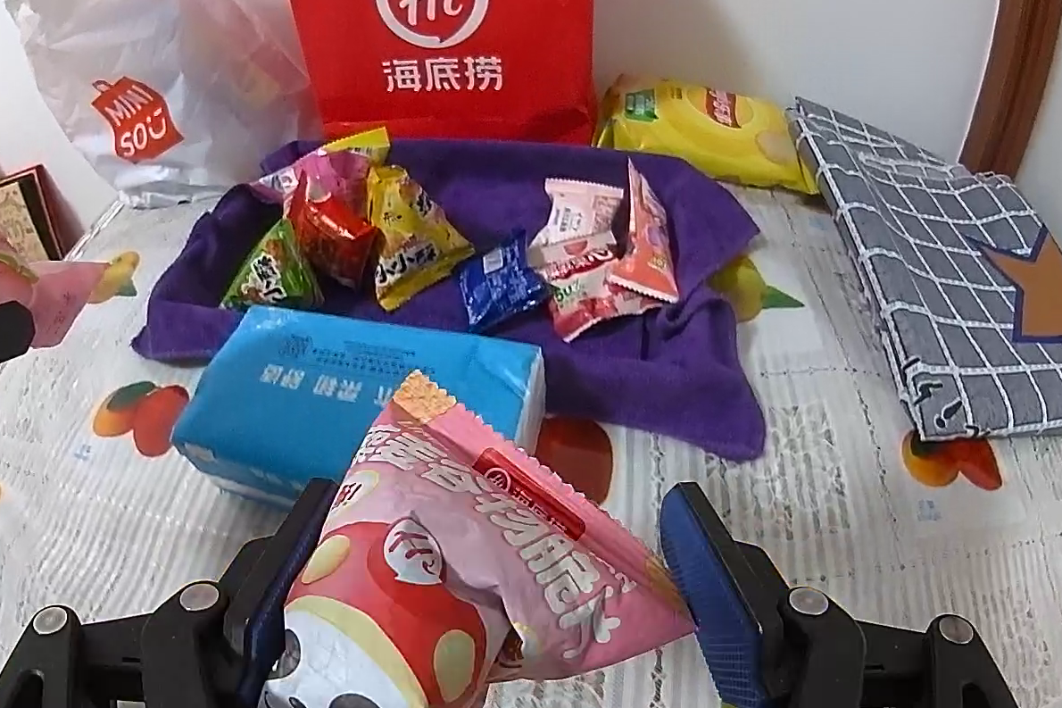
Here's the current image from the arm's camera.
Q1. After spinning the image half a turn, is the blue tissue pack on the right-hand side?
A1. yes

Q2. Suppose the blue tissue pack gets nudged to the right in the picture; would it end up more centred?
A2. yes

